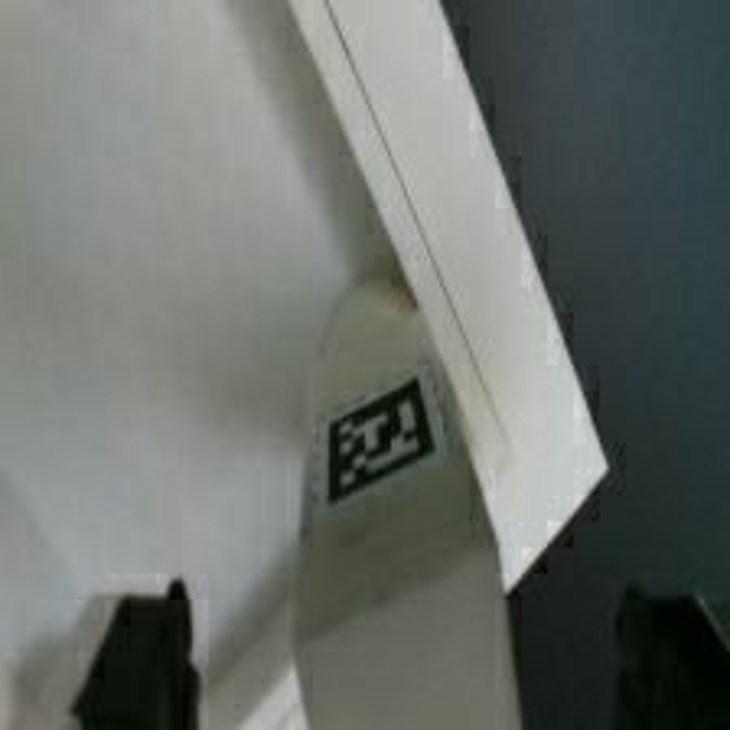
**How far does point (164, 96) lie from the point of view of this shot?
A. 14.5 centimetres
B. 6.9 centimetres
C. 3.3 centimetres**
A

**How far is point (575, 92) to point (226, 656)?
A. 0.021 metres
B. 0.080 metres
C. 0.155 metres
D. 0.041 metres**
C

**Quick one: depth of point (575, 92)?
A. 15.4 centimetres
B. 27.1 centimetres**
A

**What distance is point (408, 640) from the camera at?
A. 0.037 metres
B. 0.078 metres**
B

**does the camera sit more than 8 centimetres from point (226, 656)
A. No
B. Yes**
B

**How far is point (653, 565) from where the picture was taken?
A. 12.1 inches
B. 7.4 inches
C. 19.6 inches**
B

